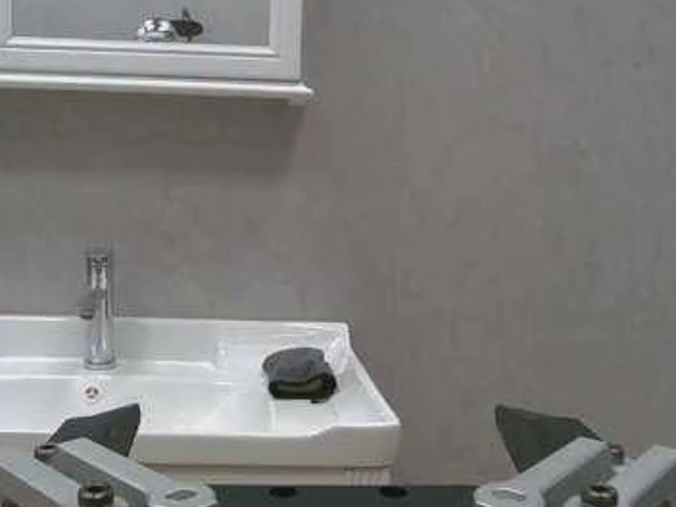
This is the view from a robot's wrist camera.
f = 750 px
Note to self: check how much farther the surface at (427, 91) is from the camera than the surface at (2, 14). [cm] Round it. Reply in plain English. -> The gap is 20 centimetres.
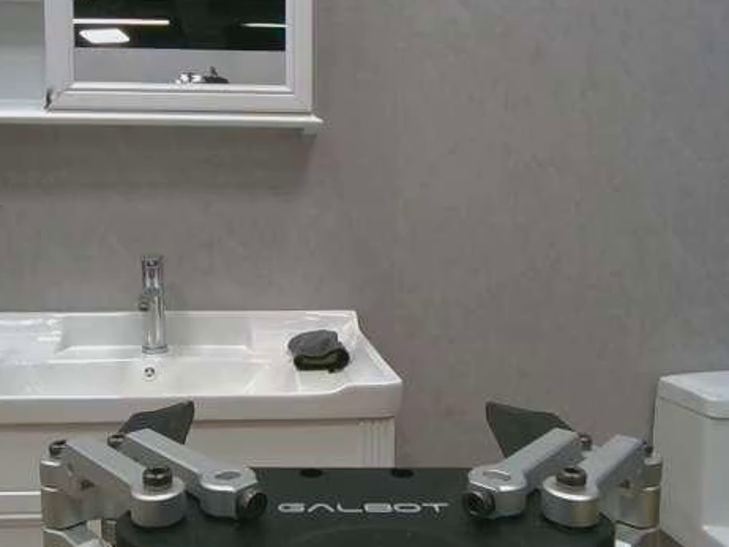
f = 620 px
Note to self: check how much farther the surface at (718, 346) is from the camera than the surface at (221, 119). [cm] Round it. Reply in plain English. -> The gap is 32 centimetres.
